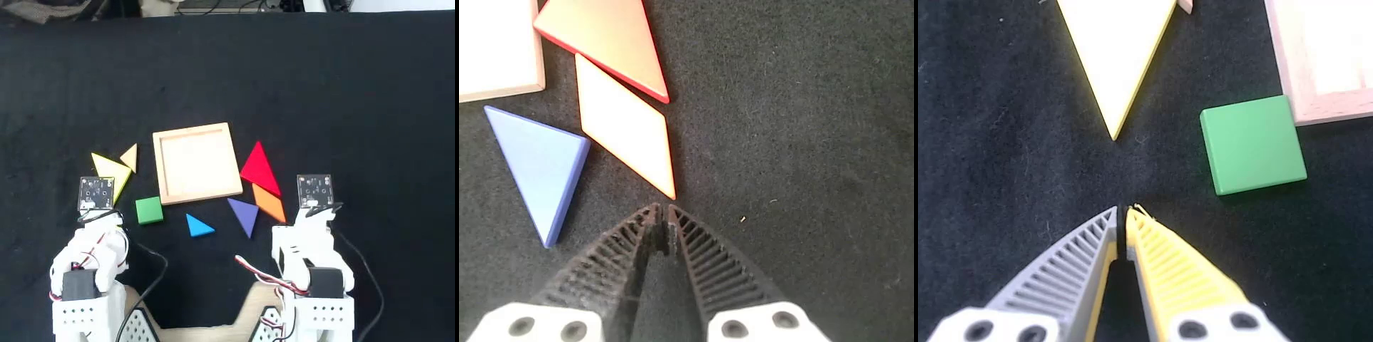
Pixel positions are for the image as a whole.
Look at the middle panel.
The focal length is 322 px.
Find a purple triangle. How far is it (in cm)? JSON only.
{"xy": [542, 163], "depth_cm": 13.2}
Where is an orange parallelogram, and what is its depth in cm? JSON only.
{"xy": [623, 125], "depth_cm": 13.1}
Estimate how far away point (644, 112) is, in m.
0.13
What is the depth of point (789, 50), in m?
0.14
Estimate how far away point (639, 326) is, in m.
0.13
